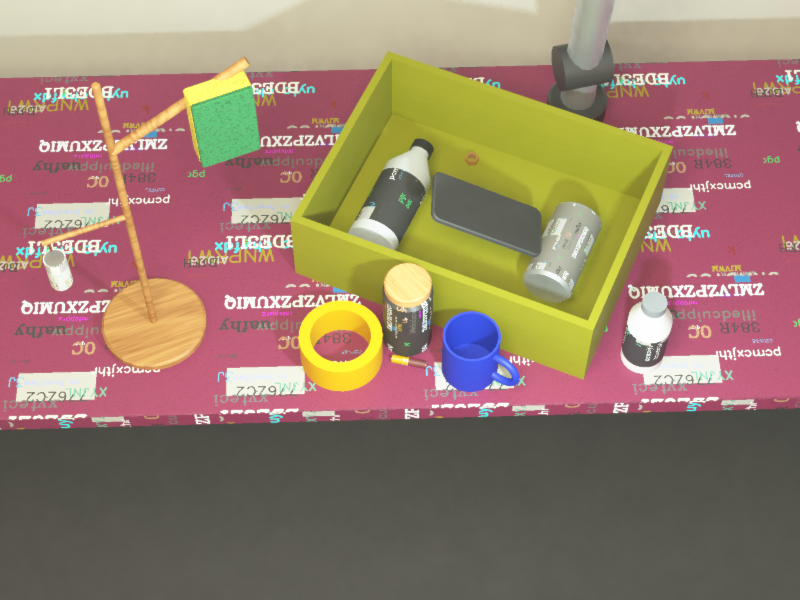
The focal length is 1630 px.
1. please estimate depth for the bottle seen at [395, 197]
Measure in feet.
6.9 feet from the camera.
2. Find the depth of point [510, 418]. Measure in feet.
About 9.7 feet from the camera.
3. Tell me how far into the scene the battery seen at [58, 269] sits, measured from the camera. Measure in feet.
The camera is 6.1 feet from the battery seen at [58, 269].
4. So how far is the bottle seen at [395, 197] from the battery seen at [58, 269]? Measure in feet.
roughly 1.5 feet
